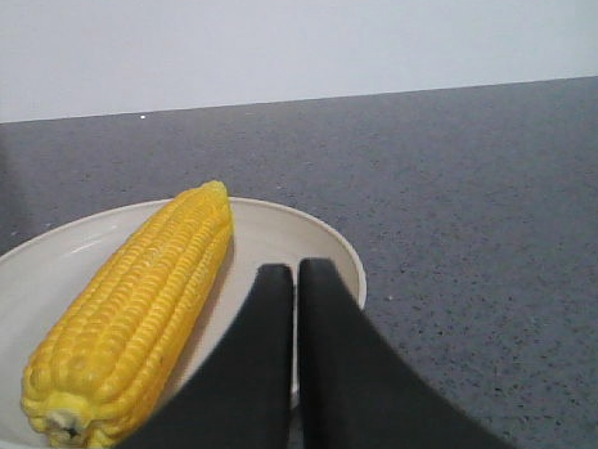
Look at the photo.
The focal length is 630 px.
<question>the cob how wide
In mm, please. Use a full sentence.</question>
<answer>A grasp on the cob requires a jaw opening of about 47 millimetres.</answer>
